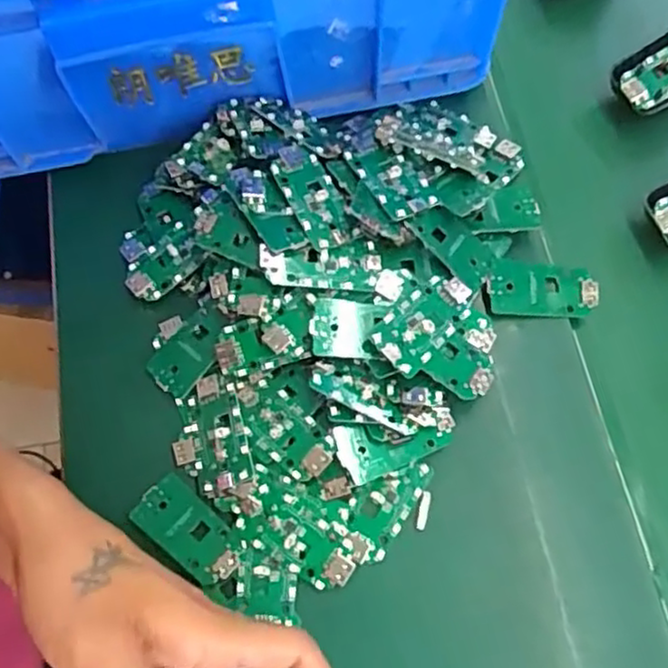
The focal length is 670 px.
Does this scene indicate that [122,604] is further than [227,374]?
No

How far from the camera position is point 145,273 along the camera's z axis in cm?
39.7

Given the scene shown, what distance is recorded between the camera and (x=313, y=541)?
1.121 feet

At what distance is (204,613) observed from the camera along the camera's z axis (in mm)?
256

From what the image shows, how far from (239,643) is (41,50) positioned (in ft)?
0.996

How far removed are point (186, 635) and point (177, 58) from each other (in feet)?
0.993

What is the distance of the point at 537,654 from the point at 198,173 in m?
0.316

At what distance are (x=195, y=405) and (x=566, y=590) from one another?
21.6cm

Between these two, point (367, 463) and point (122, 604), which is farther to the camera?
point (367, 463)

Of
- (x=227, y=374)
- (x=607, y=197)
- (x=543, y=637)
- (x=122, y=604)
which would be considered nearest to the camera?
(x=122, y=604)

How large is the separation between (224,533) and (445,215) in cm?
21.4

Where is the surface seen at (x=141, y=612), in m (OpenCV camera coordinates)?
(-0.072, 0.104, 0.245)

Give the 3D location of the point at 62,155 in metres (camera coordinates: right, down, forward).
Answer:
(-0.176, -0.115, 0.430)

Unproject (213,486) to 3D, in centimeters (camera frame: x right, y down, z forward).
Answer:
(-6.4, 8.1, 34.9)

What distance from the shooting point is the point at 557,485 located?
364 mm

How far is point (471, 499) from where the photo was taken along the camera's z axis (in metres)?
0.356

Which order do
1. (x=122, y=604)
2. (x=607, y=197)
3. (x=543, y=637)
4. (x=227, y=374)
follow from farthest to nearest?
(x=607, y=197) → (x=227, y=374) → (x=543, y=637) → (x=122, y=604)

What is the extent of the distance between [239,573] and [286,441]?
2.80 inches

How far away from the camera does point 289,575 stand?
1.110 feet

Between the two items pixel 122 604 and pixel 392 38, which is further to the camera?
pixel 392 38

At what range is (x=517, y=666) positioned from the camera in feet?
1.072

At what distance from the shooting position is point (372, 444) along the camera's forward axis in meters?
0.350

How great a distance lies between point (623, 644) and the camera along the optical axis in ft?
1.078
